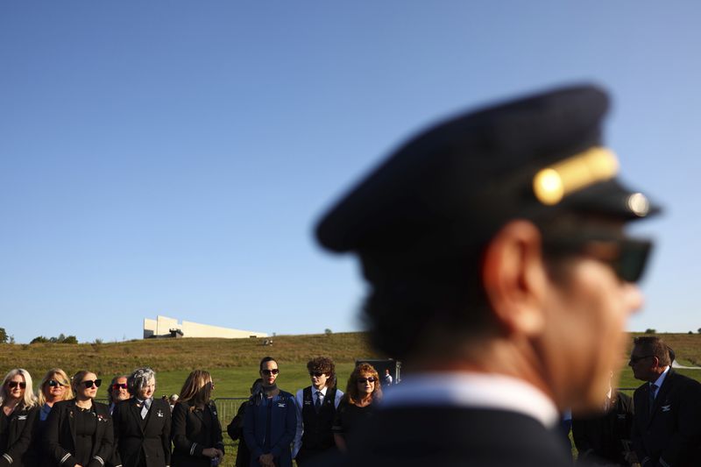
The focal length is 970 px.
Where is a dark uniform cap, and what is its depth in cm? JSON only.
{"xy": [487, 178], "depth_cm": 67.4}
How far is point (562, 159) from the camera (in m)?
0.69
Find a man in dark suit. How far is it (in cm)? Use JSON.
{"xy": [492, 280], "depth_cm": 66.4}
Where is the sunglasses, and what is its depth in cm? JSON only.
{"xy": [606, 253], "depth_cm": 69.0}
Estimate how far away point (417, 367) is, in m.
0.69
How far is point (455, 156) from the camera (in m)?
0.68
